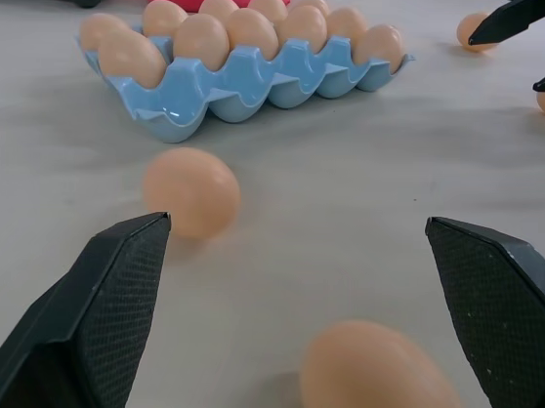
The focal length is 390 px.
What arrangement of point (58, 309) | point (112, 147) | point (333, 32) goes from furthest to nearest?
point (333, 32) > point (112, 147) > point (58, 309)

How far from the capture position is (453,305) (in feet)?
0.292

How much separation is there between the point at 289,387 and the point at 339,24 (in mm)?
274

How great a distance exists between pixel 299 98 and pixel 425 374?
0.656 feet

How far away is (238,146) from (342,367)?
0.515ft

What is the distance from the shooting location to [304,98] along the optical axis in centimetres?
26.6

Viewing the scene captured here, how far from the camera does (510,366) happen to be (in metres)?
0.069

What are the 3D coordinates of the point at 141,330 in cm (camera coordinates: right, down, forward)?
(-2.7, 2.6, 8.0)

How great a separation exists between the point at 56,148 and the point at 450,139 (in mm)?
255

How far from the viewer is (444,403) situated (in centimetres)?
10.5

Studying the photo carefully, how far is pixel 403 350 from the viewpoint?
11.4 centimetres

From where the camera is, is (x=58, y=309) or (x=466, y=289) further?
(x=466, y=289)

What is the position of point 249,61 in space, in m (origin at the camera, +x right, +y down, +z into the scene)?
(-0.015, -0.090, 0.241)

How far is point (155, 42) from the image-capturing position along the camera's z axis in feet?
0.842

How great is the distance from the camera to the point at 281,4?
0.318 m

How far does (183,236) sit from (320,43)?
0.191m

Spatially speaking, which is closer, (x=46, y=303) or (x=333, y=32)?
(x=46, y=303)

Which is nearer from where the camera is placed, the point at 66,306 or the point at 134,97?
the point at 66,306

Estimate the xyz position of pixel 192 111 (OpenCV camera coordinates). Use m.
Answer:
(-0.048, -0.056, 0.231)

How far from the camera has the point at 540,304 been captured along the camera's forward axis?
63 millimetres

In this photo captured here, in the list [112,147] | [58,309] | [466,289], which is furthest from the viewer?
[112,147]

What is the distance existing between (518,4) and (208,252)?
1.060 feet

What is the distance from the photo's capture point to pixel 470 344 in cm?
8.1
